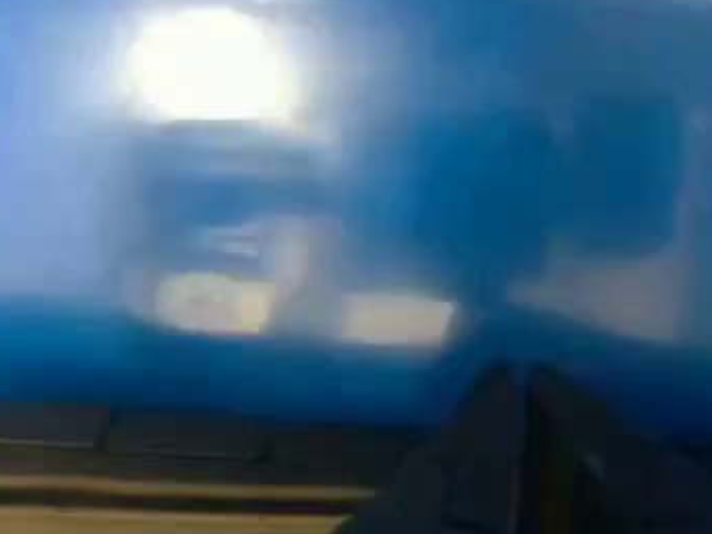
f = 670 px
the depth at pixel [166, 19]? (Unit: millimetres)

104

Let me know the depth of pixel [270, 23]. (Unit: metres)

0.103

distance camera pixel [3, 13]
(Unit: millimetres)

106

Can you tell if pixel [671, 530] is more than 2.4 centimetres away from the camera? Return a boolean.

true

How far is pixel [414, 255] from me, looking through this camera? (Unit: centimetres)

11.2

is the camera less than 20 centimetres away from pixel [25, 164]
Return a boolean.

true

